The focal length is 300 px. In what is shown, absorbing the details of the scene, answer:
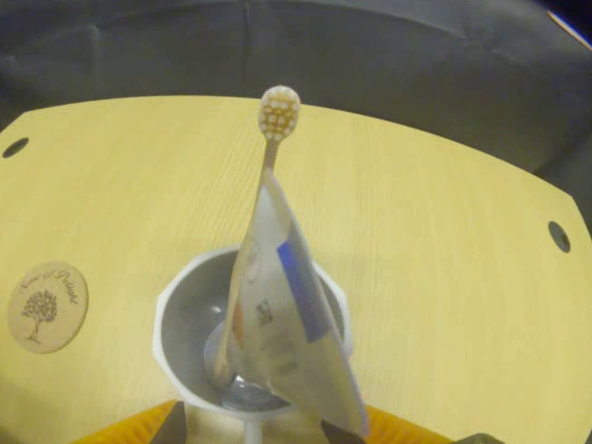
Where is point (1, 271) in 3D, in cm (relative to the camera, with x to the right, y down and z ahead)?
(-29.0, 4.1, 18.2)

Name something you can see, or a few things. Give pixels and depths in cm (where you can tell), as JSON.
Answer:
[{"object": "round wooden coaster", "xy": [47, 306], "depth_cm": 17.1}, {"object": "toothpaste tube", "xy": [291, 323]}, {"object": "toothbrush", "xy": [278, 112], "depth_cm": 9.1}, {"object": "wooden desk", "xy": [438, 296], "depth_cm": 22.6}, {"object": "white cup", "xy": [158, 333], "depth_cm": 9.6}]

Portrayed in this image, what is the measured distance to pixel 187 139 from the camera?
1.072 ft

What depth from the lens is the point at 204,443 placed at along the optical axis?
13.2cm

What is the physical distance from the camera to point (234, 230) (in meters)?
0.246

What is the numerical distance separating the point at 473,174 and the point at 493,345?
0.850 ft

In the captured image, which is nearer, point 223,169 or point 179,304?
point 179,304

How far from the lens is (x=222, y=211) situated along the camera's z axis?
0.844 feet

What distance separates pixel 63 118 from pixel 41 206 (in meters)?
0.259

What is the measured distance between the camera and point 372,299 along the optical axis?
21.8 cm

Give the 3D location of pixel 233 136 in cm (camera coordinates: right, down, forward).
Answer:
(-6.9, -11.7, 33.5)

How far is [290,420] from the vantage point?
152 millimetres

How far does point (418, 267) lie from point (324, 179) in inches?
5.24

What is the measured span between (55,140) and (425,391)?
22.01 inches

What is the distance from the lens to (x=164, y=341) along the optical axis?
97mm

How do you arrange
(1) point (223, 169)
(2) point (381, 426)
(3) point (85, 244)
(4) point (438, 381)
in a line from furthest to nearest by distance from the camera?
1. (1) point (223, 169)
2. (3) point (85, 244)
3. (4) point (438, 381)
4. (2) point (381, 426)

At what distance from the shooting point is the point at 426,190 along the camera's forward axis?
312mm

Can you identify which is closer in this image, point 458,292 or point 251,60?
point 458,292
